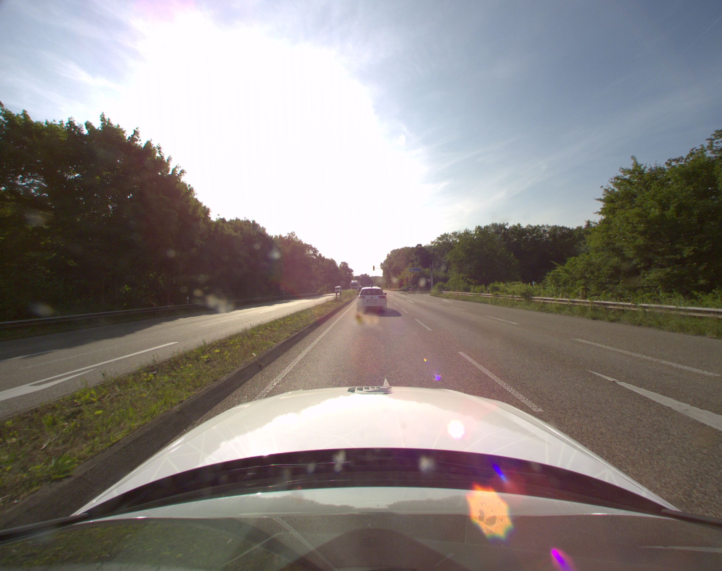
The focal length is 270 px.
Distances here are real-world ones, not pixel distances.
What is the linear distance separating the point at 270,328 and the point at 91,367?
3.85 m

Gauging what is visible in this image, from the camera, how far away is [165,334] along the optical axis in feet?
32.2

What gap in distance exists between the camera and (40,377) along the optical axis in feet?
16.1

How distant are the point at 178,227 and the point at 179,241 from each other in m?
2.38

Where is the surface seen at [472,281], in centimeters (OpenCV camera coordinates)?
(1601, -37, 4052)

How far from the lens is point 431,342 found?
718 cm

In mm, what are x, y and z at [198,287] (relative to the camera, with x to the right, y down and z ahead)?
(-19686, 368, 31717)

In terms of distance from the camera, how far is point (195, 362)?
4843 mm

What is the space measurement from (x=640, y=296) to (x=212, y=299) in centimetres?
3705

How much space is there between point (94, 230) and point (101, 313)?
20.2 ft

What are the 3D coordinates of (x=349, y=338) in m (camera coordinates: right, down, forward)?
(-0.47, 1.57, 7.85)

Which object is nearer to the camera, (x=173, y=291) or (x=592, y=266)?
(x=592, y=266)

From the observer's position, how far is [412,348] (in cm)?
646

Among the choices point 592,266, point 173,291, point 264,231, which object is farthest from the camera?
point 264,231

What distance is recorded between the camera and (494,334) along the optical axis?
8381 mm

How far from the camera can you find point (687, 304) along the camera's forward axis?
29.0 ft

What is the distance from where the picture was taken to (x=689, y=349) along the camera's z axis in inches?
245

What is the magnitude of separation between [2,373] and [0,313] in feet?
40.2

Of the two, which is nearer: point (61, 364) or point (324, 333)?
point (61, 364)

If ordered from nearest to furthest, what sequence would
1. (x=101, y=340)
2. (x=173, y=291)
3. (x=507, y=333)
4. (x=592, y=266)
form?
(x=507, y=333) → (x=101, y=340) → (x=592, y=266) → (x=173, y=291)

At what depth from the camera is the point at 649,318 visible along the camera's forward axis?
9.37 metres

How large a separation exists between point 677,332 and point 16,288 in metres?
28.9

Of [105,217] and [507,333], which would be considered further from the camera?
[105,217]
